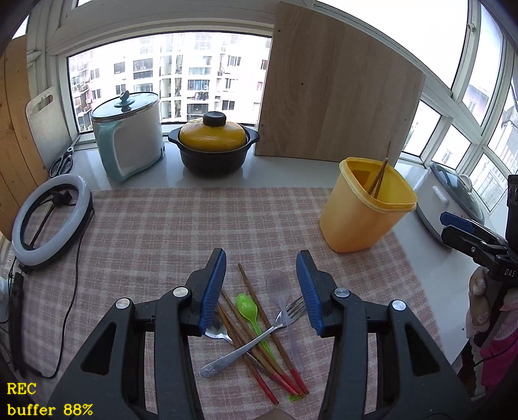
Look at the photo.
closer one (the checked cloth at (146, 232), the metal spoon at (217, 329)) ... metal spoon
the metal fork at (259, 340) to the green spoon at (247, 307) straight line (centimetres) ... 5
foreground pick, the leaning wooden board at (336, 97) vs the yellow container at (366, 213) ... yellow container
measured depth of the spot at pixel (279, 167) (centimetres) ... 50
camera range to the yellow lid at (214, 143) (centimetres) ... 36
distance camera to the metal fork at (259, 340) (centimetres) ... 21
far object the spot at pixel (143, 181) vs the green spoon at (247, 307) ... spot at pixel (143, 181)
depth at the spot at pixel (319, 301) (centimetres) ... 7
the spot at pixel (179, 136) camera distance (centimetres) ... 38
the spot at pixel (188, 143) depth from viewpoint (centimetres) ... 36
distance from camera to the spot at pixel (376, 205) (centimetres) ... 23
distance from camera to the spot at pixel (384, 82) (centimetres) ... 42
